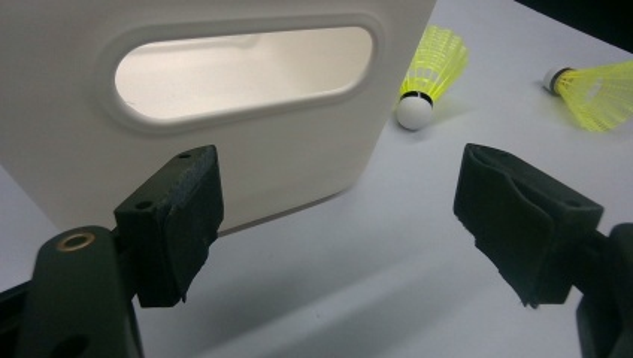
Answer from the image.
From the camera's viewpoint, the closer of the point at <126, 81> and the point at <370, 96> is the point at <370, 96>.
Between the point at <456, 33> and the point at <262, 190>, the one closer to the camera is the point at <262, 190>.
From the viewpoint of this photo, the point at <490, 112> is 30.6 cm away.
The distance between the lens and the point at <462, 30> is 45.2 cm.
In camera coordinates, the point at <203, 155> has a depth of 9.3 cm.
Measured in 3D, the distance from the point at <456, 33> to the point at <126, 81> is 40.9 cm.
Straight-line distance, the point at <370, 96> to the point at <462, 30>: 39.2 cm.
